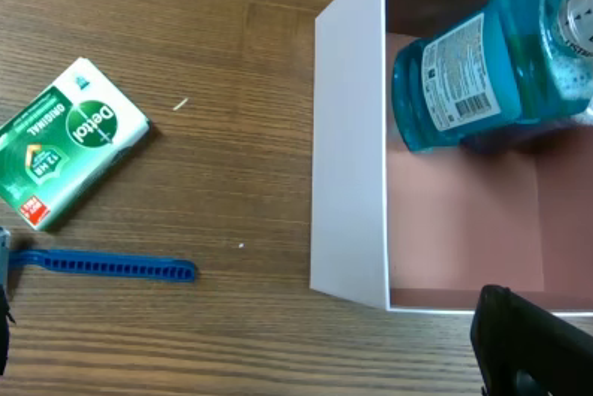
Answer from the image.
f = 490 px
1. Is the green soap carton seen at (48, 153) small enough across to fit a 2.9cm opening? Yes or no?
No
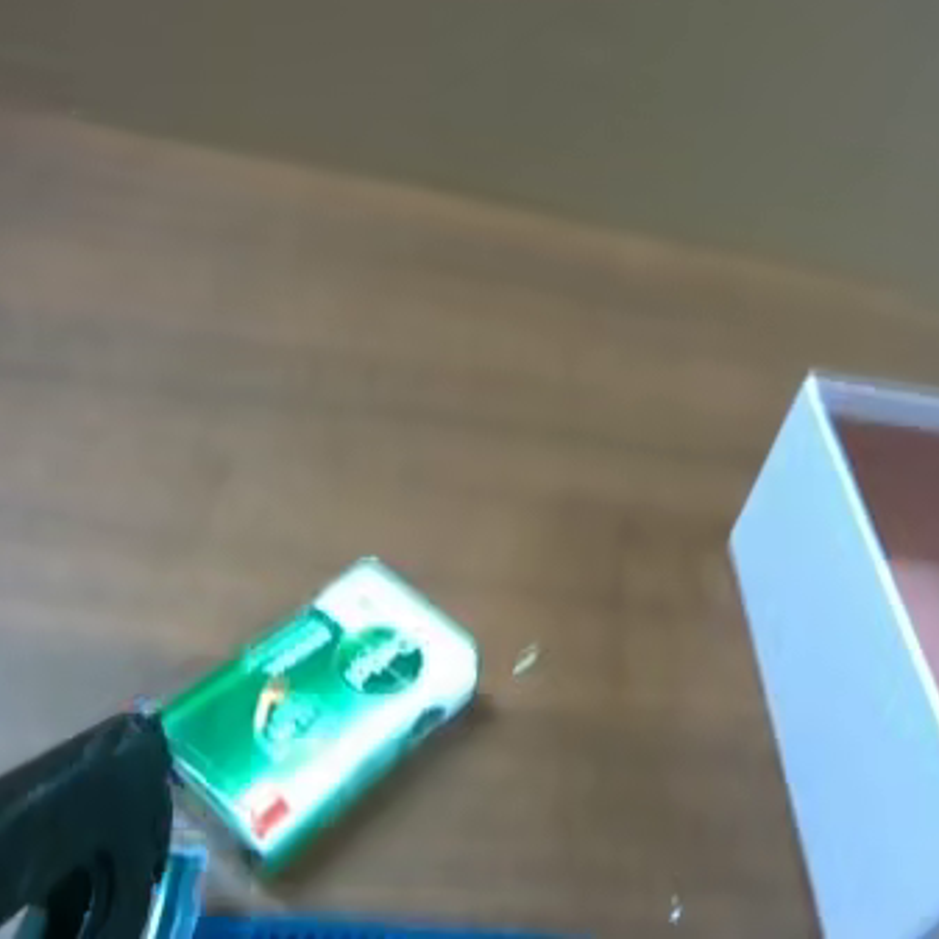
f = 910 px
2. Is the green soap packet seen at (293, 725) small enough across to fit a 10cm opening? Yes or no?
Yes
